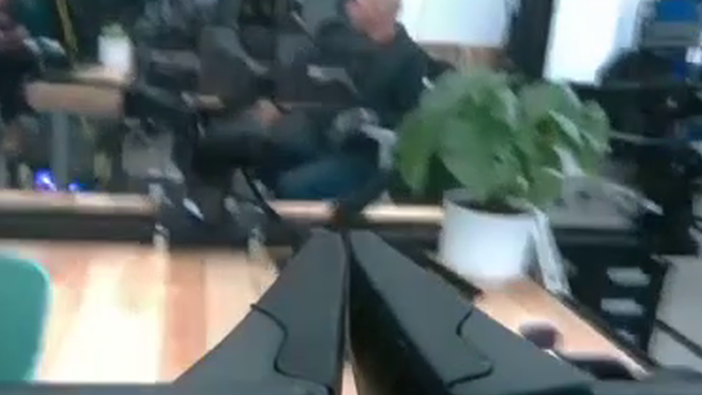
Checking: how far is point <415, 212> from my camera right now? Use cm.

About 86.6 centimeters

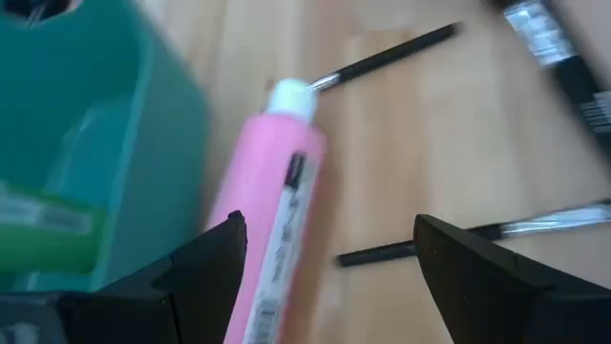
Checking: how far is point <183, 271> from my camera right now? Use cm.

About 6.5 centimeters

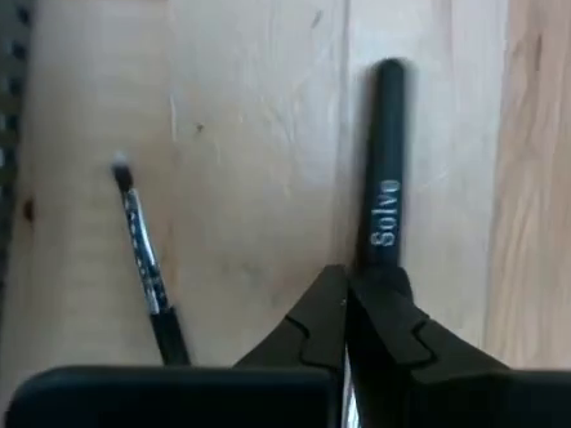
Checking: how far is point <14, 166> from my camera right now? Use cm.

About 9.5 centimeters

